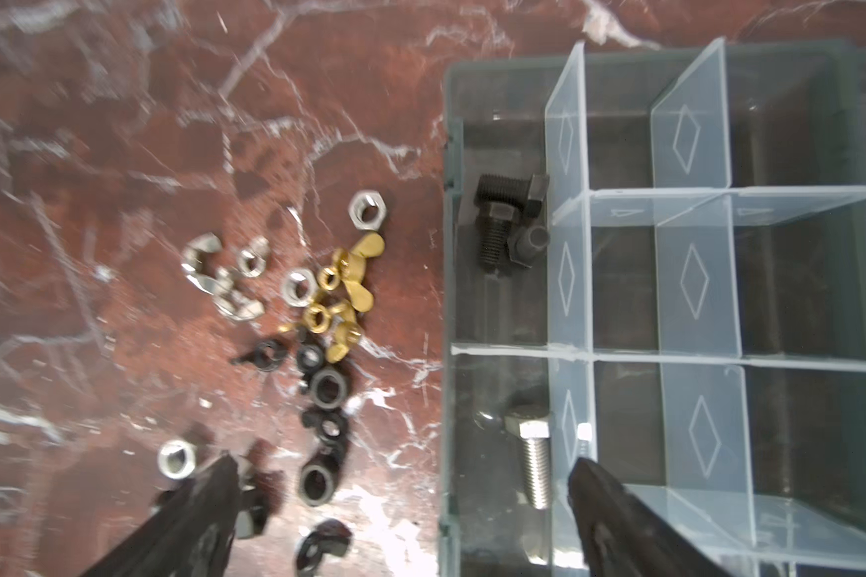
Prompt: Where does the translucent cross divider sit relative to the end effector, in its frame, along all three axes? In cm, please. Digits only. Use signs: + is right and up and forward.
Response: [14.6, -6.1, 1.8]

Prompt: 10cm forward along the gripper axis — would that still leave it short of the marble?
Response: Yep.

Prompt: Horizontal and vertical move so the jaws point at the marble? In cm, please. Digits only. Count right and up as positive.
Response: [-19.3, 8.0]

